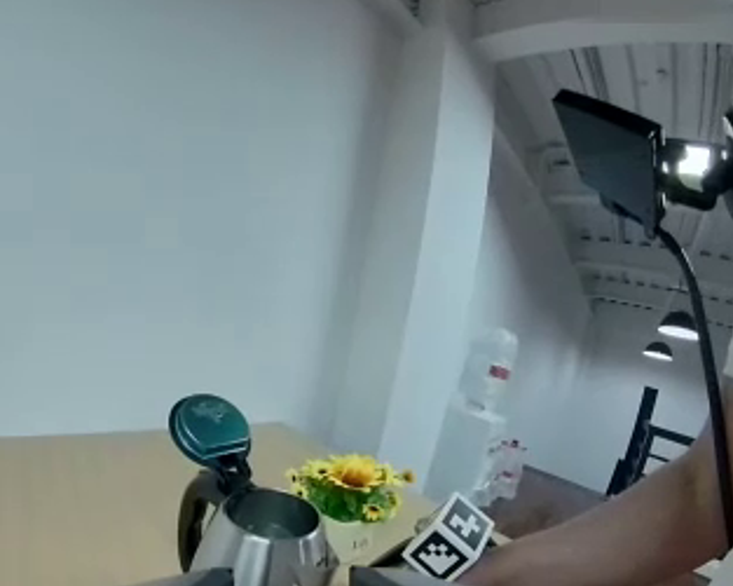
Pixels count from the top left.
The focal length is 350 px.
point (577, 266) depth estimate ... 14.7 feet
lens-to-point (146, 235) distance ... 2.8 feet
straight-line distance point (448, 577) to point (291, 453) ... 2.3 feet
range to point (537, 296) ... 11.1 feet
closest between point (291, 453) and point (394, 336) ... Point (291, 453)
